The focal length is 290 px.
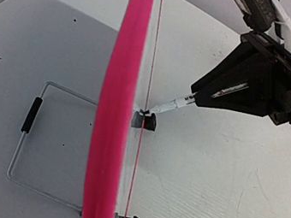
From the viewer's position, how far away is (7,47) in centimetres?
42.2

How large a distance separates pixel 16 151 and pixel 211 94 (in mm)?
241

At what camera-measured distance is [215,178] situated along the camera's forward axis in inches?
17.02

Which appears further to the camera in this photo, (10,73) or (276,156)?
(276,156)

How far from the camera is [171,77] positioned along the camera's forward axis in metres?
0.52

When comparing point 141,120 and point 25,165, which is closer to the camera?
point 25,165

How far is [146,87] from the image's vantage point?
48.4 centimetres

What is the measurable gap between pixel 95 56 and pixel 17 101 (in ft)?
0.53

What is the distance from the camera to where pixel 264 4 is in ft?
0.81

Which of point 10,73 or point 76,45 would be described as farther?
point 76,45

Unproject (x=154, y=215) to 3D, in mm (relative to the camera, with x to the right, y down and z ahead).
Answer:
(14, 137, 363)

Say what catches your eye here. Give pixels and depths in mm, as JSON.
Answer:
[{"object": "desk", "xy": [224, 190], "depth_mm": 427}]

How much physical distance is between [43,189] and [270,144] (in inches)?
16.45

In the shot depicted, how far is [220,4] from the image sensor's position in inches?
28.80

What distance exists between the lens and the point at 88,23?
525 millimetres

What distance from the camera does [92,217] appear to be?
64 millimetres

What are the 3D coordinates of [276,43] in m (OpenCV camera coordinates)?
(0.131, -0.064, 0.264)

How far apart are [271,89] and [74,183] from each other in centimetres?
25.0
